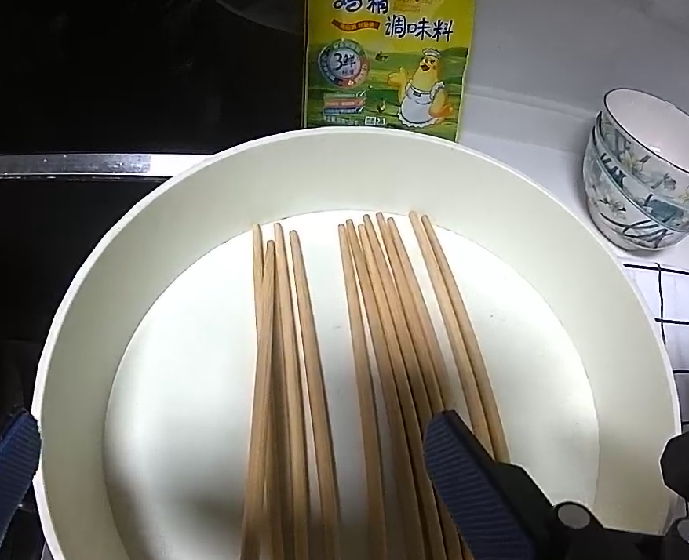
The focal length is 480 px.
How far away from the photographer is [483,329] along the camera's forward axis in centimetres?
26.3

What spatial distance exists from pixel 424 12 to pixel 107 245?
0.877 ft

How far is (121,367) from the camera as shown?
0.22 m

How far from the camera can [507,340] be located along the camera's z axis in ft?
0.86

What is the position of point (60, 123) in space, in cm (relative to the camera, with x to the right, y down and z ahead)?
(-19.9, -11.6, 29.0)

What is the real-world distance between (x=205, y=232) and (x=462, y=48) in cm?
23.5

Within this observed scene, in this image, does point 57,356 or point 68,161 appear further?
point 68,161

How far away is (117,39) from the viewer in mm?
244

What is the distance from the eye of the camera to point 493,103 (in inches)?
14.90

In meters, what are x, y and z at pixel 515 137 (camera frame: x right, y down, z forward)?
(0.159, -0.124, 0.403)

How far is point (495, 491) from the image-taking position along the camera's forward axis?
0.264ft

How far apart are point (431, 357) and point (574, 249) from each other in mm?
102

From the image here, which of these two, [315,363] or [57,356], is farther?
[315,363]

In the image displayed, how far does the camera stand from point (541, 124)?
15.41 inches

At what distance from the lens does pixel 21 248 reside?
0.886 feet

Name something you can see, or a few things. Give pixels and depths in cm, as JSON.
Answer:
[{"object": "round cream plate", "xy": [547, 275], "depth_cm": 27.1}, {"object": "yellow chicken-seasoning pouch", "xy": [390, 34], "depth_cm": 31.5}]

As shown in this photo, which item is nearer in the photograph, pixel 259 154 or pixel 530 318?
pixel 259 154

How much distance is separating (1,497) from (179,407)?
5.90 inches
